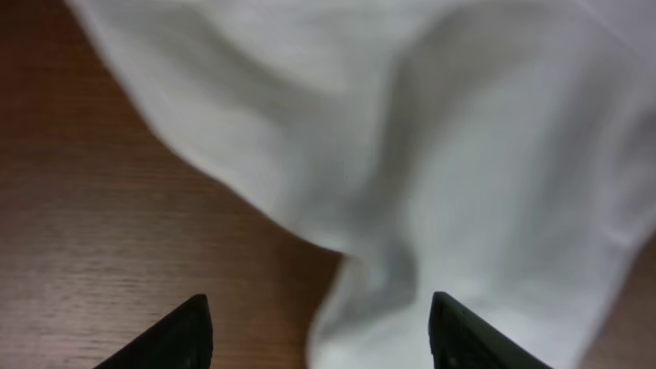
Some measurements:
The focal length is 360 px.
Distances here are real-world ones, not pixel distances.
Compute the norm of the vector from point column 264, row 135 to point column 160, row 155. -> 4.0 cm
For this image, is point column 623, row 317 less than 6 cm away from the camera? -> No
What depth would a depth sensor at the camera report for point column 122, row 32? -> 12.6 cm
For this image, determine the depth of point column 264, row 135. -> 12.9 cm
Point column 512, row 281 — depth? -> 13.1 cm
